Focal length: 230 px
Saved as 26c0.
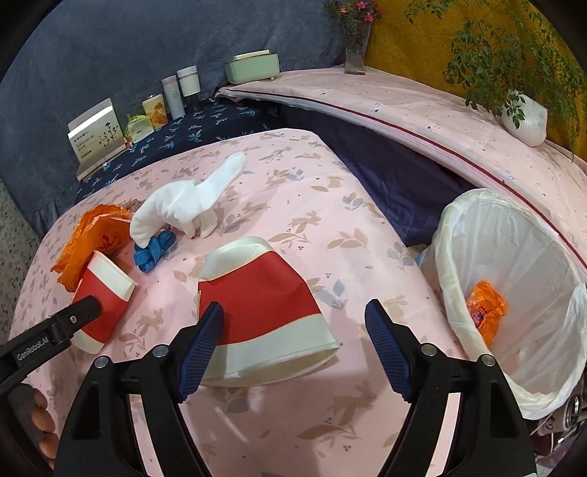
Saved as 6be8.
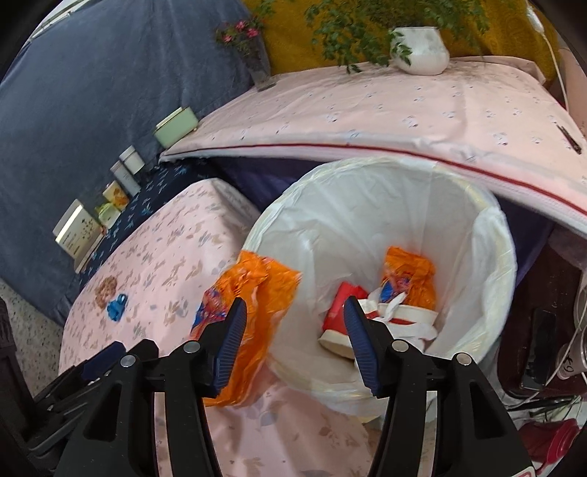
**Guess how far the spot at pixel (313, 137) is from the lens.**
0.295 m

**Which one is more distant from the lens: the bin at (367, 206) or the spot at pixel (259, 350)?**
the bin at (367, 206)

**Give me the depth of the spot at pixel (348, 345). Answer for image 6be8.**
0.289 m

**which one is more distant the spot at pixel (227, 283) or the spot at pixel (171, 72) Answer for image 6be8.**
the spot at pixel (171, 72)

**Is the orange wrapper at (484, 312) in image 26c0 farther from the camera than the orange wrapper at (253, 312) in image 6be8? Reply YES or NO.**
YES

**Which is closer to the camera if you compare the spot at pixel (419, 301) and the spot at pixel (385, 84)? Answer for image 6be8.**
the spot at pixel (419, 301)

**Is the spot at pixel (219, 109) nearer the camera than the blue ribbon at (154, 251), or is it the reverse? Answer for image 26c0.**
the blue ribbon at (154, 251)

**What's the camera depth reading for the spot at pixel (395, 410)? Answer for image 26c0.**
0.100 m

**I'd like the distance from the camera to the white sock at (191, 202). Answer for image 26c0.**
0.159 m

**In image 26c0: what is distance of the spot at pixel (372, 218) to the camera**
0.201 m

